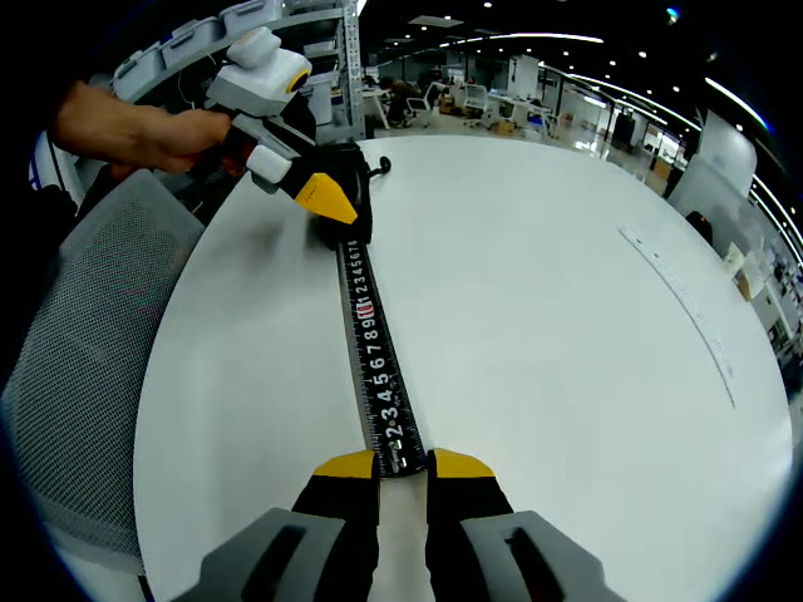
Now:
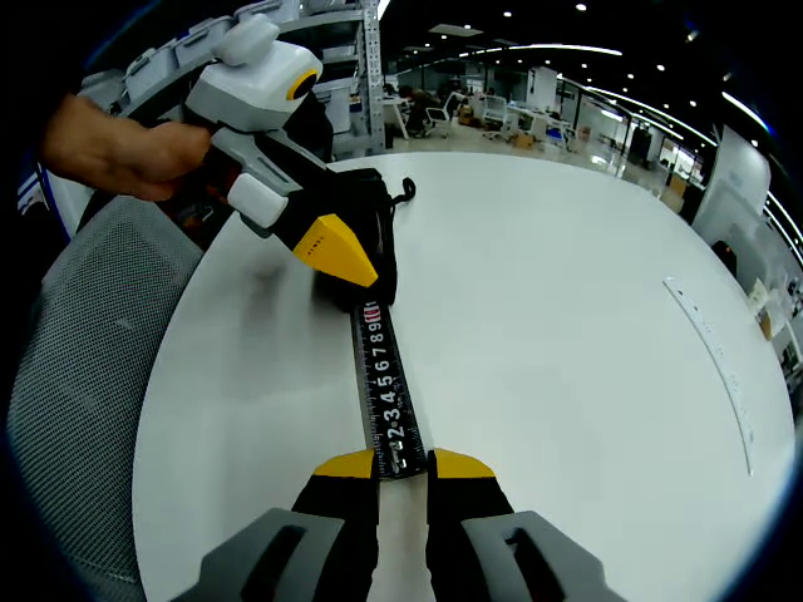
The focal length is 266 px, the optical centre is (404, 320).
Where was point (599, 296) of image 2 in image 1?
[551, 237]
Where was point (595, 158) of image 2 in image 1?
[578, 144]
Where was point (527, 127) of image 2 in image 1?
[508, 114]
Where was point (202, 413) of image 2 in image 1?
[210, 336]
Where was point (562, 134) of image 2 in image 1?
[544, 121]
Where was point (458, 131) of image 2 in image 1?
[439, 120]
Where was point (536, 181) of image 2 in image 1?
[502, 156]
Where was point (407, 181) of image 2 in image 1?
[383, 159]
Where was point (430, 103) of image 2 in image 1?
[411, 93]
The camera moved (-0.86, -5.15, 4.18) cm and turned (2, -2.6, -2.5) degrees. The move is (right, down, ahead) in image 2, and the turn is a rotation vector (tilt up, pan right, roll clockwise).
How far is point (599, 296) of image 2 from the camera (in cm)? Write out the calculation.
In image 1: (551, 237)
Lens distortion: too large to triangulate
Depth by eye ≈ 19.7 cm
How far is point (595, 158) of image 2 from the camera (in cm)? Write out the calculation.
In image 1: (578, 144)
Lens distortion: too large to triangulate
Depth by eye ≈ 306.9 cm
